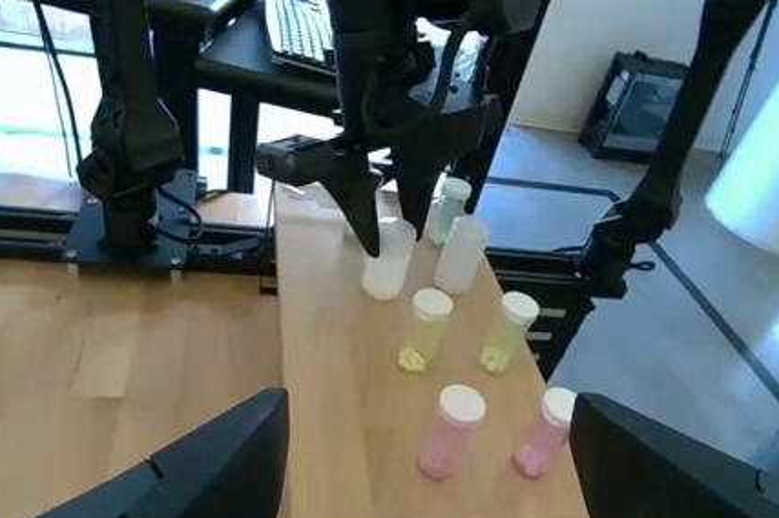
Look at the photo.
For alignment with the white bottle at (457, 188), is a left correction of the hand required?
No.
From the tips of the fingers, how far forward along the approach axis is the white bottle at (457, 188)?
~445 millimetres.
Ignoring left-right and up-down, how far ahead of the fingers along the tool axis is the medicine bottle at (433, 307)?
~272 millimetres.
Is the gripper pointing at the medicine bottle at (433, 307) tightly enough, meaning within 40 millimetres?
No.
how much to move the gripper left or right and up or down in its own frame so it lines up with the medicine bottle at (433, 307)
Right by 24 millimetres, down by 70 millimetres.
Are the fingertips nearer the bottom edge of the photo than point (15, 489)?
No.
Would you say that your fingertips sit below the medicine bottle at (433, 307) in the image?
Yes.
